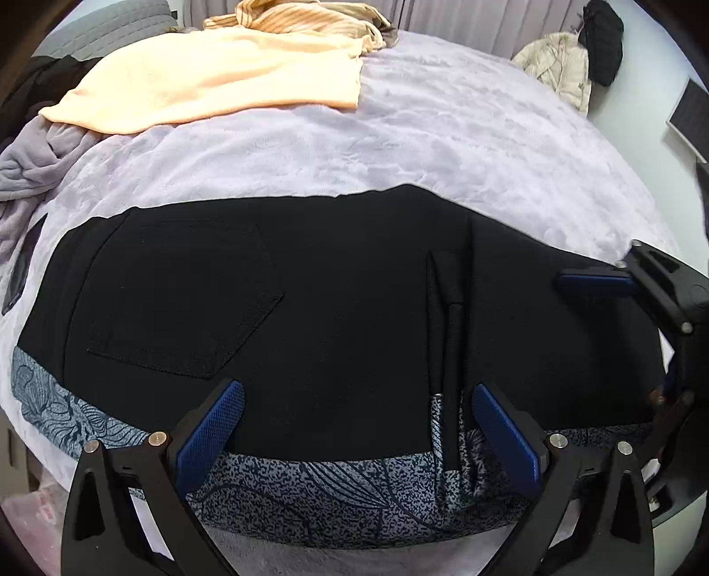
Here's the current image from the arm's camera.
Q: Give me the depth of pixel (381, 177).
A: I'd estimate 21.7 cm.
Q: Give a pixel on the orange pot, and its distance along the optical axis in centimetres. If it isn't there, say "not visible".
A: not visible
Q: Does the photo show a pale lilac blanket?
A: yep
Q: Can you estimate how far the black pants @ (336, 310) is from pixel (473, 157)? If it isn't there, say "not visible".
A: roughly 25.0 cm
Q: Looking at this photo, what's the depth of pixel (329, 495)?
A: Roughly 10.1 cm from the viewpoint.
